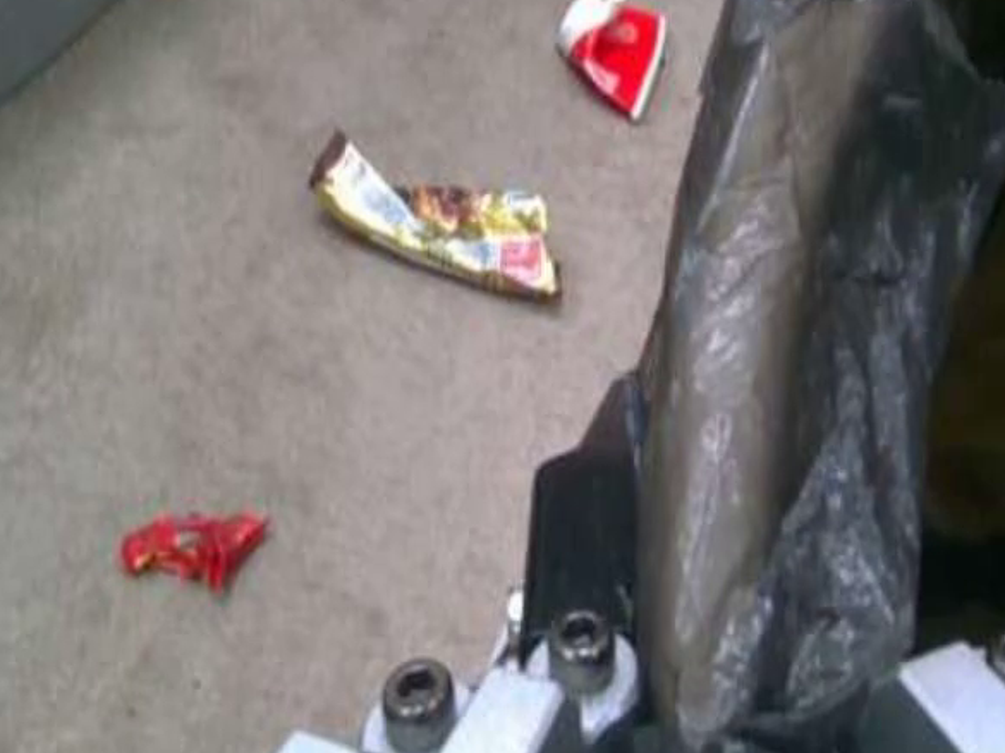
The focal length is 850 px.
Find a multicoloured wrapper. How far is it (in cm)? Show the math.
Pixel: (469, 234)
Edge pixels: (311, 177), (550, 254)
Size in the image = sqrt((550 - 311)^2 + (254 - 177)^2) = 251 px
Real size: about 18.9 cm
Depth = focal length * real size / size in the image = 850 * 18.9 / 251 = 64.0 cm
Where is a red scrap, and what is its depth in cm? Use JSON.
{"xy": [200, 549], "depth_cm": 47.3}
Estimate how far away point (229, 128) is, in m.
0.686
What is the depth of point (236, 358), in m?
0.557
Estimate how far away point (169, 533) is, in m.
0.475
